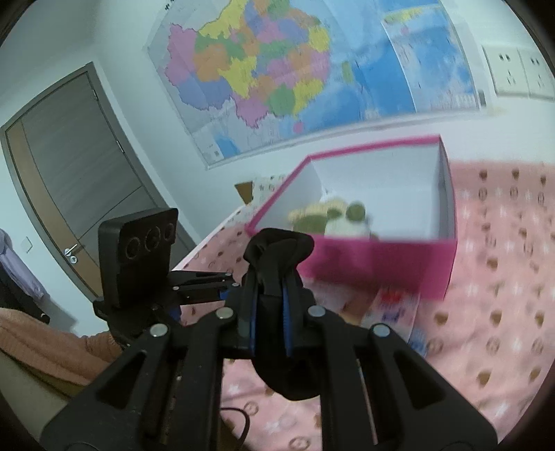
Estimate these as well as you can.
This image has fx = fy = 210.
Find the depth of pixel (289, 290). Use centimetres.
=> Estimated at 9.2 centimetres.
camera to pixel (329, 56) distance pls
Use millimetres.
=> It's about 310 millimetres away.
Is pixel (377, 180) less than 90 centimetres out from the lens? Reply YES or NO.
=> YES.
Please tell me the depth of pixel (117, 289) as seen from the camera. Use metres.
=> About 0.124 metres from the camera.
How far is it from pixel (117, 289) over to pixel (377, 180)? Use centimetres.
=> Estimated: 44.9 centimetres.
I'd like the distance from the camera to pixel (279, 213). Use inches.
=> I'd estimate 15.5 inches.
